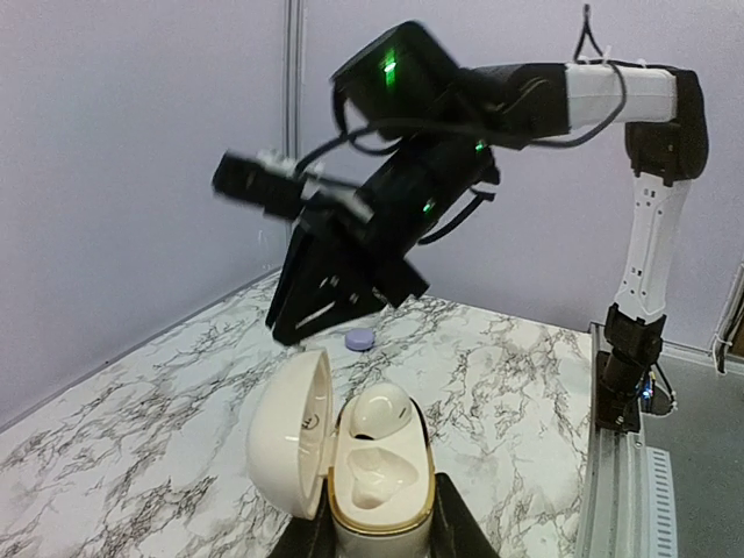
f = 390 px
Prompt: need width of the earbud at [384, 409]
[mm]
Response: Roughly 15 millimeters.

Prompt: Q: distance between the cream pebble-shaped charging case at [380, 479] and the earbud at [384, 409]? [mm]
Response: It comes to 20 millimeters.

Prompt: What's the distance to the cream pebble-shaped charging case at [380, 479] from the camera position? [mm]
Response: I'd estimate 78 millimeters.

